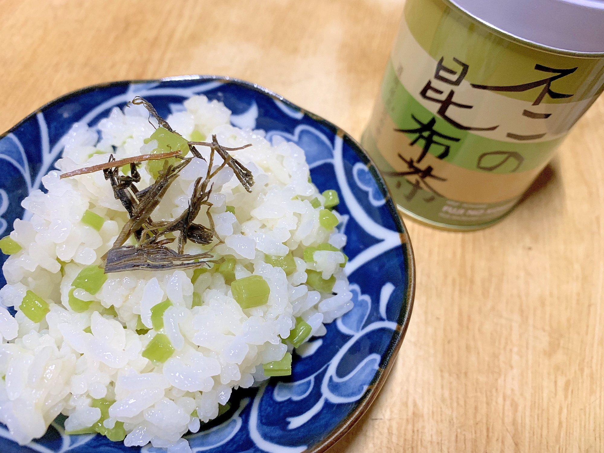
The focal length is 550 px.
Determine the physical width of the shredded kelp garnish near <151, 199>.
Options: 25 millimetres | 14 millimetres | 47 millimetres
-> 47 millimetres
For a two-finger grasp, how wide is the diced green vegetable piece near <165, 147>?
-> 12 millimetres
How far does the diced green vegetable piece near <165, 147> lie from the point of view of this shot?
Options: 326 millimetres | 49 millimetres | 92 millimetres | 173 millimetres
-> 173 millimetres
